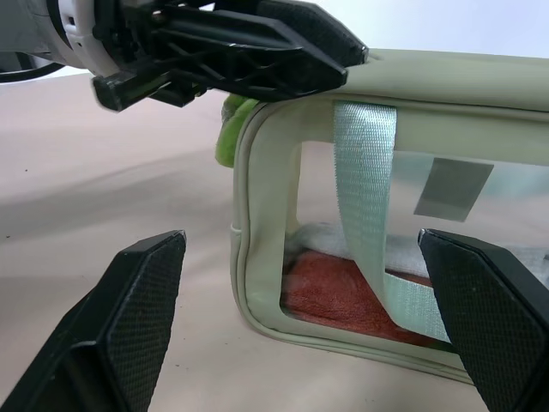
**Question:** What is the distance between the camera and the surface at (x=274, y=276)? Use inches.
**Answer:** 7.5

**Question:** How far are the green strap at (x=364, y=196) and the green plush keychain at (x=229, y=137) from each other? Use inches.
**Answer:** 3.1

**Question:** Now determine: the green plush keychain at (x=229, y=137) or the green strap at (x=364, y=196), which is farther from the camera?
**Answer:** green plush keychain

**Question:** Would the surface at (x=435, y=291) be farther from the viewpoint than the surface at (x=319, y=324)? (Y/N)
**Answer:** N

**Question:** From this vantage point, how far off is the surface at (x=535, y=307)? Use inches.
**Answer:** 2.4

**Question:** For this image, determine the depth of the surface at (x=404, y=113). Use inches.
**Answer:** 5.1

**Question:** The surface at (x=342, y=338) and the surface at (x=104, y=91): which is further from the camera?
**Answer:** surface at (x=342, y=338)

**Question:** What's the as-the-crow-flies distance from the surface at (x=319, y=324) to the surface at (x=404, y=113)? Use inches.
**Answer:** 4.9

